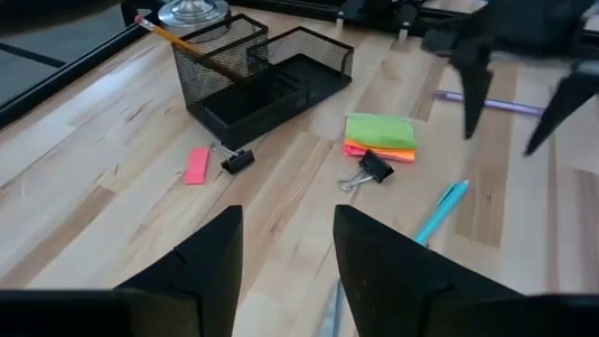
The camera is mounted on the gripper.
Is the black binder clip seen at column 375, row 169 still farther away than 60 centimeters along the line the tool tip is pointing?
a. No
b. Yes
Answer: a
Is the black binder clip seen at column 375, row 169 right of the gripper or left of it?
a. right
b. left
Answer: a
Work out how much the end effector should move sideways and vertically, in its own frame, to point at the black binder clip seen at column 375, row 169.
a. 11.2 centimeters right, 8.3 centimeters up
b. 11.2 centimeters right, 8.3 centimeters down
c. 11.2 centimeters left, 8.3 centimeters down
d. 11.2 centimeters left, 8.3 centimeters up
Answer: b
